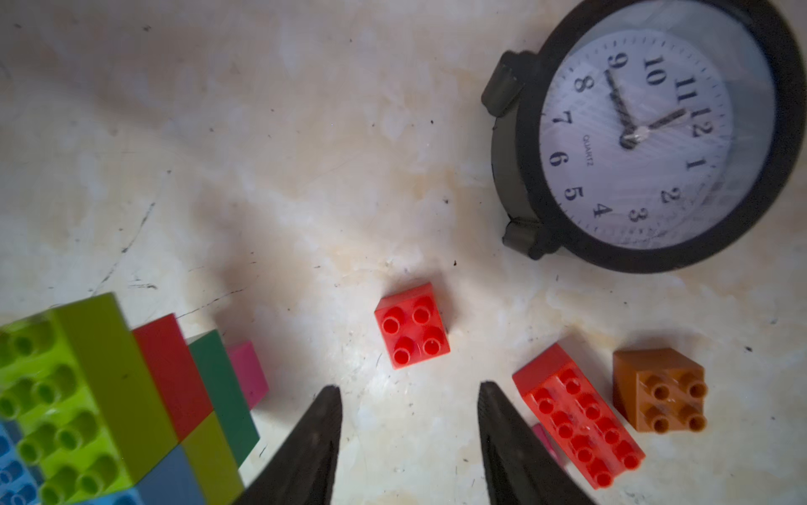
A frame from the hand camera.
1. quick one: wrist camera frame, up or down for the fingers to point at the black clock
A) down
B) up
B) up
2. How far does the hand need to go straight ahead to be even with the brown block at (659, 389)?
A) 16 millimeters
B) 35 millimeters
B) 35 millimeters
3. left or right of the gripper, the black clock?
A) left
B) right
B) right
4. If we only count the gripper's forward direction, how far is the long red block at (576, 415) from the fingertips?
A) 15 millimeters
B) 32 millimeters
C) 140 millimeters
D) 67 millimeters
B) 32 millimeters
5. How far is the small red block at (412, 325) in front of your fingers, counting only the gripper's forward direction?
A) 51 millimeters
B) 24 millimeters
A) 51 millimeters
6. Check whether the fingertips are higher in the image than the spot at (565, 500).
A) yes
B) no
A) yes
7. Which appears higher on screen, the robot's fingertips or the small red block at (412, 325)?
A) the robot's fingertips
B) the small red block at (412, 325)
B) the small red block at (412, 325)
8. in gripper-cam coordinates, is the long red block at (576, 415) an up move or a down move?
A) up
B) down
B) down
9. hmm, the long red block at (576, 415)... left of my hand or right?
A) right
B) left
A) right
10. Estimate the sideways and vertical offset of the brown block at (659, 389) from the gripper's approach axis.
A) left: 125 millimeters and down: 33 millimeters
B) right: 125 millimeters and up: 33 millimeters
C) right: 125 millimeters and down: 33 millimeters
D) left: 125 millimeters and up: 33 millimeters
C) right: 125 millimeters and down: 33 millimeters
